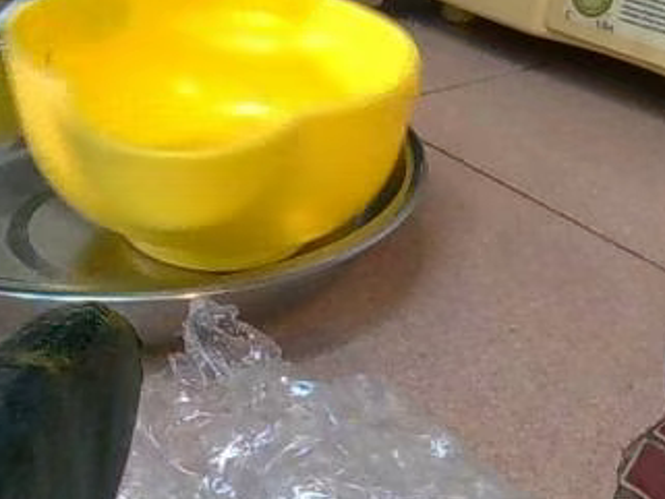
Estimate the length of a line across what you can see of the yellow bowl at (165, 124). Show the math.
True size ≈ 9.7 cm
Endpoints: (29, 148), (417, 81)
Size in pixels = √((417 − 29)² + (148 − 81)²) = 394 px
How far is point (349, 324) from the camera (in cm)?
22.6
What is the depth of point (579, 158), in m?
0.325
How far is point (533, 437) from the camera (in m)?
0.195
